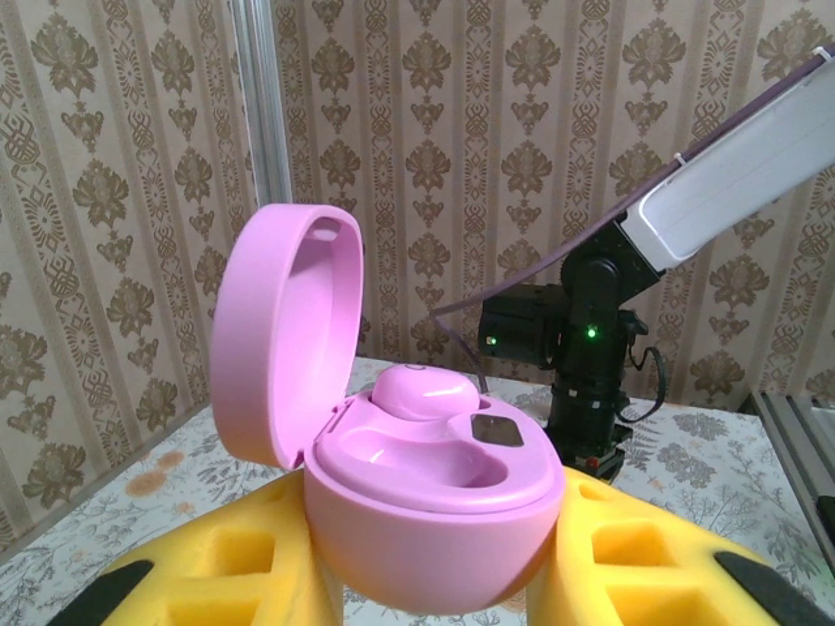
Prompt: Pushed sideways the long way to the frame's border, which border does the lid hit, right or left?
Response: right

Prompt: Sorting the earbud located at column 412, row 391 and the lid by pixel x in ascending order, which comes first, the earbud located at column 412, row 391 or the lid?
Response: the lid

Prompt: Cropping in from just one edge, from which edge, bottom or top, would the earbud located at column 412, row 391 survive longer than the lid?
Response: top

